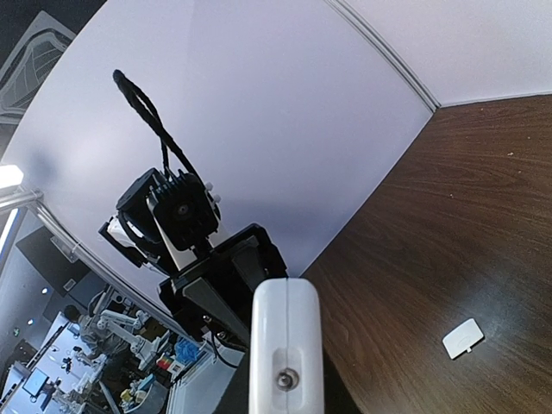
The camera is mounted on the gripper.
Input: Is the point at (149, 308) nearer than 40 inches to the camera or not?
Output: Yes.
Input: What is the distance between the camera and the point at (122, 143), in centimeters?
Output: 68.1 centimeters.
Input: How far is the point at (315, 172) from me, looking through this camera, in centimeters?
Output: 77.2 centimeters.
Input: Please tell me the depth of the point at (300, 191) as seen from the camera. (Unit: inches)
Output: 30.5 inches.
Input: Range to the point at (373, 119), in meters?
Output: 0.774 meters.
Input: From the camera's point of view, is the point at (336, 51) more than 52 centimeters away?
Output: Yes.
